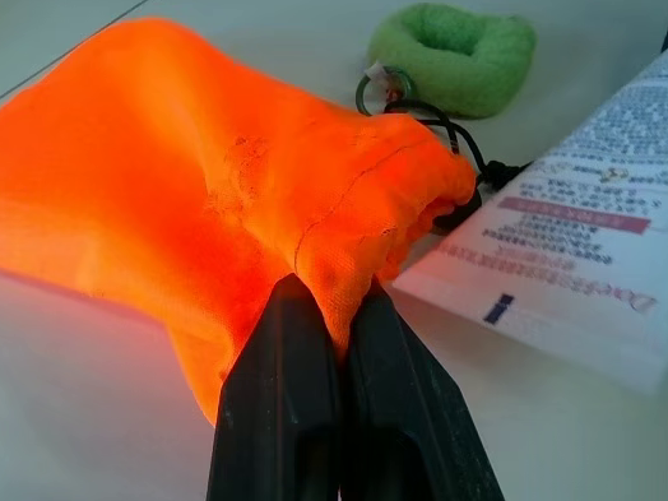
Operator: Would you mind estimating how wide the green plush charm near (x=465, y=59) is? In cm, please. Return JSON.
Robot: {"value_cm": 6.6}
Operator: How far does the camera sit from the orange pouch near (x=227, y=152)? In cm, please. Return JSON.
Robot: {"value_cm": 12.6}
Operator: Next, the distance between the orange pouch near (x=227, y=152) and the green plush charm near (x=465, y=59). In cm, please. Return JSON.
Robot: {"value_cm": 13.0}
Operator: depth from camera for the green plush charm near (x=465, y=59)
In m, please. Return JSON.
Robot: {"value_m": 0.204}
